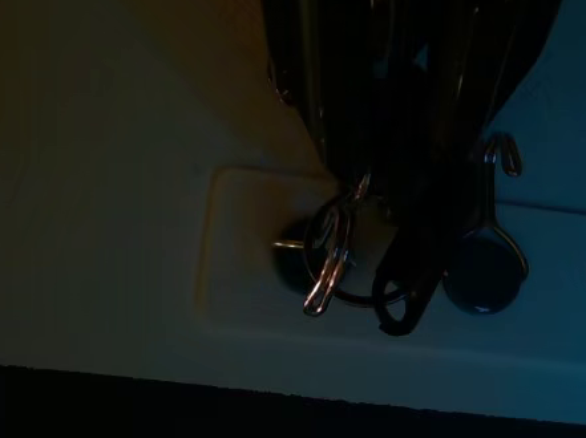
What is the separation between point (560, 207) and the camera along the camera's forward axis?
12.9cm

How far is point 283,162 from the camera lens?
12.7 cm

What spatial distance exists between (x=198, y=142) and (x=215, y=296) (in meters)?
0.037

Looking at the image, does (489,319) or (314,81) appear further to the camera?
(489,319)

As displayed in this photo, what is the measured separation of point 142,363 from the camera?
0.436ft

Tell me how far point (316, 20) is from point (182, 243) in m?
0.076

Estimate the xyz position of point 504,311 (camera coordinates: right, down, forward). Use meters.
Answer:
(0.052, 0.023, 0.127)

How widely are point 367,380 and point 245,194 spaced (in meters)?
0.054

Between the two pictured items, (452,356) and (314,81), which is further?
(452,356)

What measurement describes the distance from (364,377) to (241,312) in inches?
1.33

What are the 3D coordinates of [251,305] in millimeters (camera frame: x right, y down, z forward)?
(-10, 21, 128)

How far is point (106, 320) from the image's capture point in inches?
5.23

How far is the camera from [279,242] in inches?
4.97

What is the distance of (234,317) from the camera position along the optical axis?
12.9cm

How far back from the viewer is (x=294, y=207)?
0.126 metres

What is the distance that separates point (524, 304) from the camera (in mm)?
127

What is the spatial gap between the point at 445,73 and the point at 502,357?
0.084 m

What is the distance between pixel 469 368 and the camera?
129 mm

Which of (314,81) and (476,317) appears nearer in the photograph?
(314,81)

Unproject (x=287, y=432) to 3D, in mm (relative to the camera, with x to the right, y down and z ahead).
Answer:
(-1, 52, 131)

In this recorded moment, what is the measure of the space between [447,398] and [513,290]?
0.103 feet
